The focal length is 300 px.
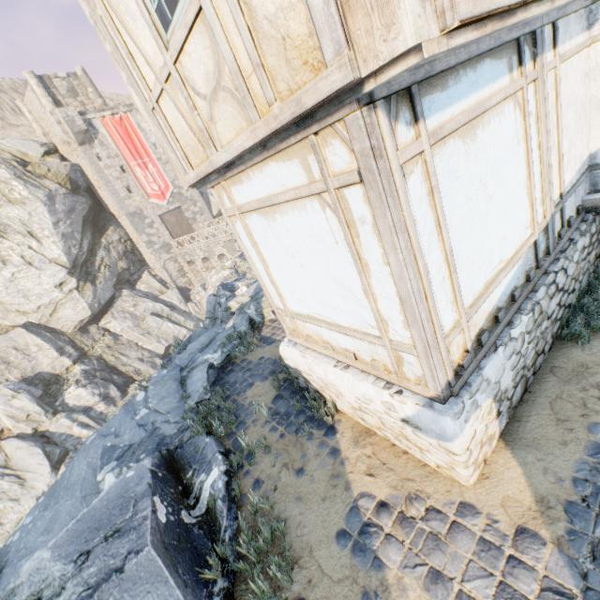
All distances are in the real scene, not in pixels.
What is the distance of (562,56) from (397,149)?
3.52m

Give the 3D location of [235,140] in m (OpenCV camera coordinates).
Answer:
(-0.61, -1.52, 2.85)

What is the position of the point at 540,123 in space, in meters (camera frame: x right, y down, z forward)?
(2.90, -2.13, 3.62)

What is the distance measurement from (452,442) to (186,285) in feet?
112

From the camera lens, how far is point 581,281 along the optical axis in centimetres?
485

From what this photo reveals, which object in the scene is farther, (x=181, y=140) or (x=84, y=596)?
(x=181, y=140)

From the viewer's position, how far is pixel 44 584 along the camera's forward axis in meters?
2.77

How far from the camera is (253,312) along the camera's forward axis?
902cm

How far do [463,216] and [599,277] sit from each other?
12.6 feet

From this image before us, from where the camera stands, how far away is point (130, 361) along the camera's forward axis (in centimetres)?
2672

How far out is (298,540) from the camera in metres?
3.56

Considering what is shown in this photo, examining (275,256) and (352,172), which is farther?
(275,256)

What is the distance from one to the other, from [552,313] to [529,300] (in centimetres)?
61

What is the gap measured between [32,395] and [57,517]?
2186 cm

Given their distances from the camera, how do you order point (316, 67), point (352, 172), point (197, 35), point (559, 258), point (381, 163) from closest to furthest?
point (316, 67) → point (381, 163) → point (352, 172) → point (197, 35) → point (559, 258)

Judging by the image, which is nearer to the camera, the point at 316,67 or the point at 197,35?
the point at 316,67

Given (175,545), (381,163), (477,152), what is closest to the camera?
(381,163)

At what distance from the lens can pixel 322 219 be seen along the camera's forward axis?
2.97 m

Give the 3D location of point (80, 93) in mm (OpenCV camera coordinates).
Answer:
(-22935, -21566, 31297)

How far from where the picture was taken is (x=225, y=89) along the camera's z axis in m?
2.62

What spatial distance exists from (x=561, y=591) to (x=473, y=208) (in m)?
3.37

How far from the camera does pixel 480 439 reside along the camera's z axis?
10.8ft

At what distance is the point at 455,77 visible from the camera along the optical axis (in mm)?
2564
